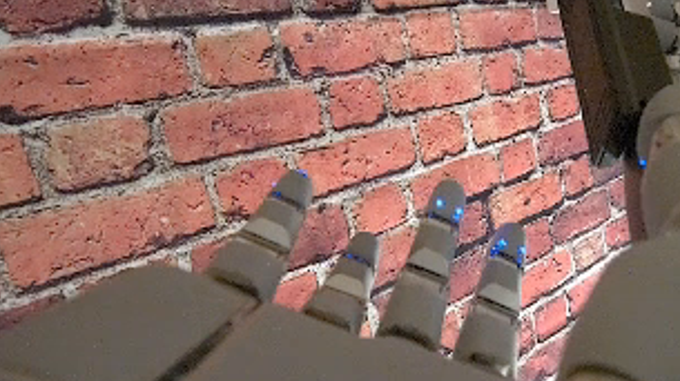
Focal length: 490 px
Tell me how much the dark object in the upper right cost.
The photo can't show what the dark object cost.
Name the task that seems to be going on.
Possibly handling a dark object
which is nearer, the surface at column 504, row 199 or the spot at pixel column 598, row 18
the spot at pixel column 598, row 18
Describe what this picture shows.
A grey robotic hand with small blue lights on its fingertips is in front of a red brick-patterned surface, with a dark, angular object at the upper right.
